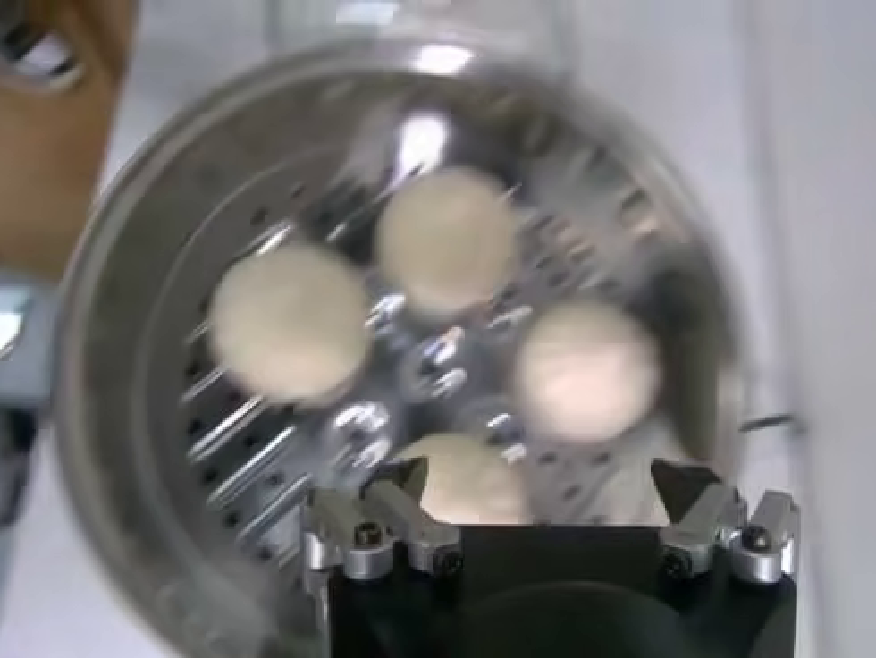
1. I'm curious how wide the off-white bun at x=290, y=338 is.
About 7.2 centimetres, judging by the image.
